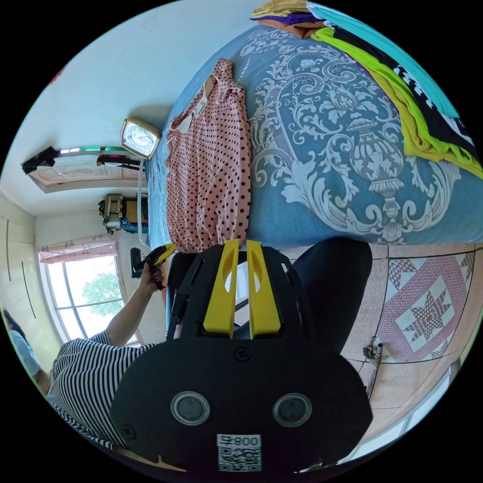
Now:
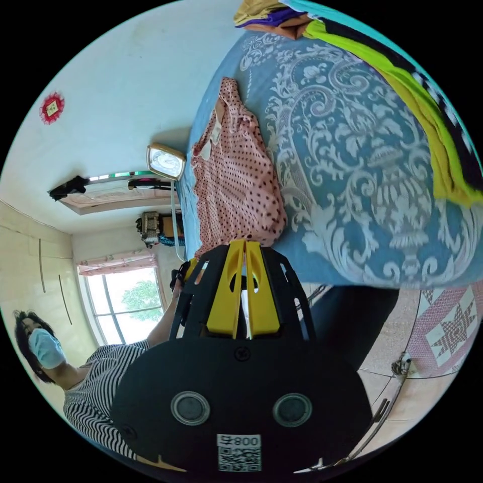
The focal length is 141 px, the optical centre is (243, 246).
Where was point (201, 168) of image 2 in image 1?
[177, 141]
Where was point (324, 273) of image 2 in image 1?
[305, 223]
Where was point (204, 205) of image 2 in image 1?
[174, 177]
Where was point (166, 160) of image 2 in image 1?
[140, 136]
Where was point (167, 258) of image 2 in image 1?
[128, 246]
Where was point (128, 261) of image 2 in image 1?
[88, 248]
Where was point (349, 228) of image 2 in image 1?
[330, 177]
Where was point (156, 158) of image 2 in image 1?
[130, 134]
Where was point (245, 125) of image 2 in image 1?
[233, 96]
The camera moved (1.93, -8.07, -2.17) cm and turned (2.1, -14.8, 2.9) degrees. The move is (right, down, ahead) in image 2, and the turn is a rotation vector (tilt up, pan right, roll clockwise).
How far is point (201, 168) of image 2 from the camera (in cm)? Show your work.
Same point in image 1: (177, 141)
Lens distortion: too large to triangulate
Depth ≈ 72.0 cm
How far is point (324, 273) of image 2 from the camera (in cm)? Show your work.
Same point in image 1: (305, 223)
Lens distortion: too large to triangulate
Depth ≈ 20.9 cm
